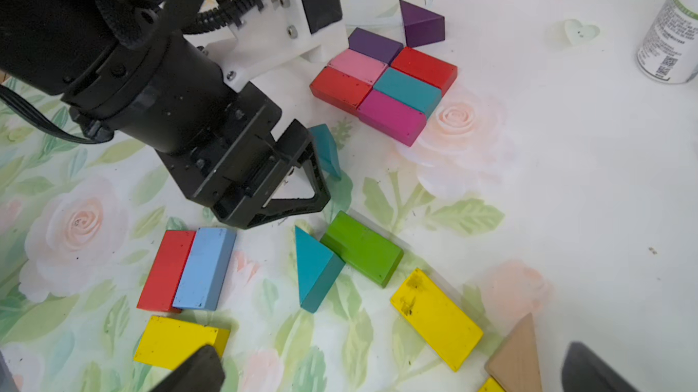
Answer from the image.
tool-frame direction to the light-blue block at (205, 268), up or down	down
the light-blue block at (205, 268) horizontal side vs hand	left
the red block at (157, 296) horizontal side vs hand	left
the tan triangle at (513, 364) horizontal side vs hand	right
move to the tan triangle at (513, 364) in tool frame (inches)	2.8 right / 4.0 down / 2.7 forward
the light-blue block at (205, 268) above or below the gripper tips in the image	above
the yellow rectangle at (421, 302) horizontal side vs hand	right
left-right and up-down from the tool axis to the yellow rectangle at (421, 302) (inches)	0.8 right / 3.9 down
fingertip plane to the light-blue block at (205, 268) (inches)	5.6
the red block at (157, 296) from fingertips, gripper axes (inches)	7.1 left / 4.6 down / 5.1 forward
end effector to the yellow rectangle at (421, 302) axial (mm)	109
